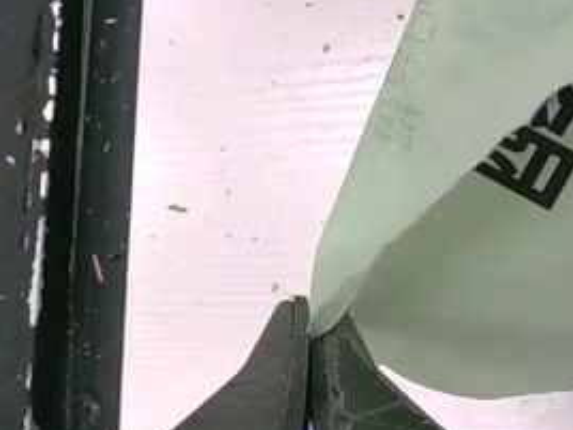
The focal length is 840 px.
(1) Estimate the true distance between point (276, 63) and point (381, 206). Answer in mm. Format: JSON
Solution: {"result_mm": 220}
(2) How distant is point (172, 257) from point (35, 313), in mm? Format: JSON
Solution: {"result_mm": 71}
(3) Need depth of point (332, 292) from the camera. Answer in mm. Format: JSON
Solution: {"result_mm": 123}
